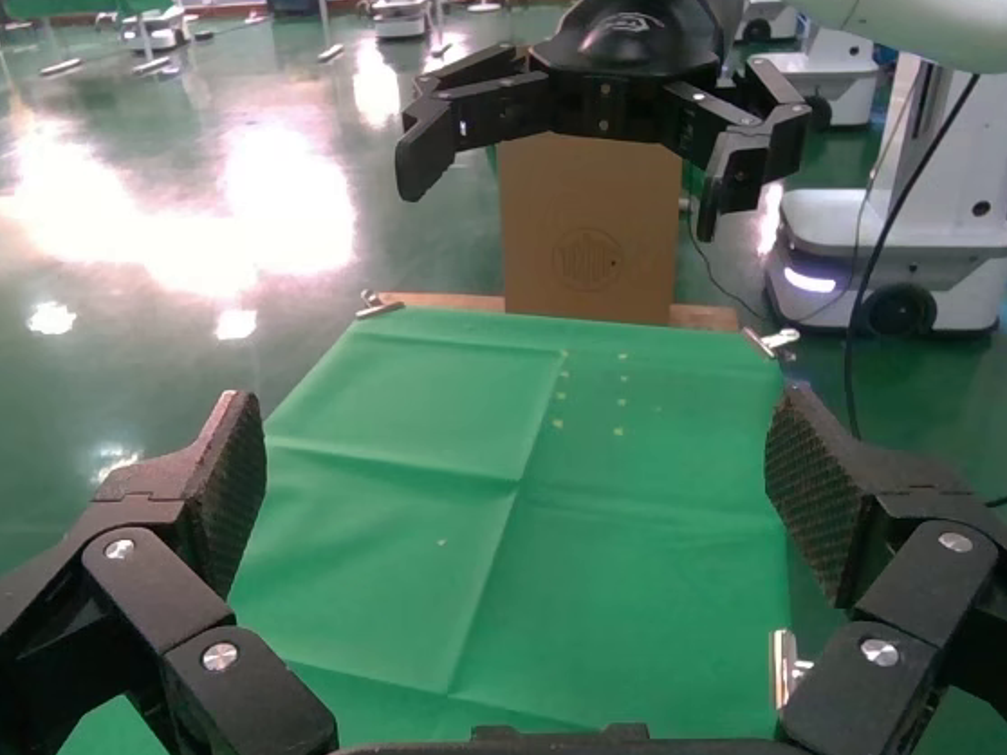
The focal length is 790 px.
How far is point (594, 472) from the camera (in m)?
0.874
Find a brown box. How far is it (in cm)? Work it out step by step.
Location: (587, 190)
Endpoints: (501, 220), (677, 236)
Size in the image = √((677 - 501)² + (236 - 220)²) = 177 px
Real size ≈ 43.7 cm
Depth = focal length · real size / size in the image = 790 · 43.7 / 177 = 195.0 cm
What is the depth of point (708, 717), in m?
0.624
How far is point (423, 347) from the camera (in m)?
1.107
